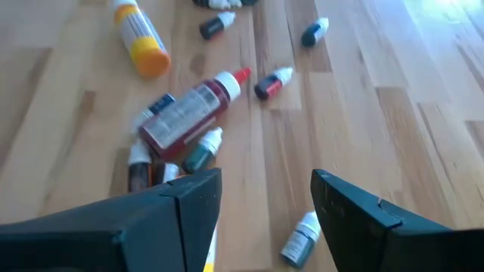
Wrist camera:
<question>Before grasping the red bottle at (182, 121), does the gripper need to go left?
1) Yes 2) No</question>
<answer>1</answer>
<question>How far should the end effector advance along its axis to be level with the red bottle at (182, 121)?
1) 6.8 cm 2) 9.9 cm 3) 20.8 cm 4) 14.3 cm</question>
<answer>2</answer>
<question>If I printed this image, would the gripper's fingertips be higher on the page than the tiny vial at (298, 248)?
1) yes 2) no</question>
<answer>1</answer>
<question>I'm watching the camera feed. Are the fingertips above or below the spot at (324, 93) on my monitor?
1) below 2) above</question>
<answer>1</answer>
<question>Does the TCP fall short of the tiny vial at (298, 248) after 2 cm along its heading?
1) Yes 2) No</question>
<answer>1</answer>
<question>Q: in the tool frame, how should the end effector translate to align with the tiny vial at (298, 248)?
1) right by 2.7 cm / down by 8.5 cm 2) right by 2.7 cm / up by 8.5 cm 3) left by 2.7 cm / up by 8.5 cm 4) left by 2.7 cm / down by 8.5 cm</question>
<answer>1</answer>
